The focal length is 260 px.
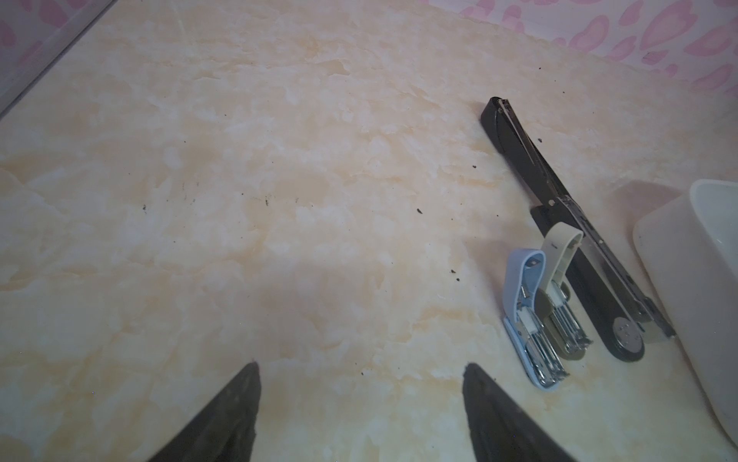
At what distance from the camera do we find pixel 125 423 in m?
0.16

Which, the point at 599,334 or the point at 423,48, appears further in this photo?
the point at 423,48

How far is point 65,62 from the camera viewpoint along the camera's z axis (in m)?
0.26

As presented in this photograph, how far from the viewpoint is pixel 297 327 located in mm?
196

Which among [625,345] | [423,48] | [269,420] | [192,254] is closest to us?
[269,420]

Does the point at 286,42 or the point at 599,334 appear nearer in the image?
the point at 599,334

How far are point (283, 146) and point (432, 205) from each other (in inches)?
6.43

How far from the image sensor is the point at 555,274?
0.23m

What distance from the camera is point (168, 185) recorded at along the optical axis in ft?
0.73

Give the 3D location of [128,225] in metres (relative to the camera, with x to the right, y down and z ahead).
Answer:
(-0.182, -0.004, 0.204)

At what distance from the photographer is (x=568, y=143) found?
35.6 centimetres

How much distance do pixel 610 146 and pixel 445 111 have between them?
0.25 m

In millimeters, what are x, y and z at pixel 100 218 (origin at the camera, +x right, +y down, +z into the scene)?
(-203, -9, 202)

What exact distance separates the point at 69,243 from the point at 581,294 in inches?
17.34

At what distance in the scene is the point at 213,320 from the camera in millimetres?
187

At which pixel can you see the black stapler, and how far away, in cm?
(590, 288), 24.9 cm

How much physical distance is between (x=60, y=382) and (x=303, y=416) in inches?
5.90

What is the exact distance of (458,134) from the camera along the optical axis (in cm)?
32.1
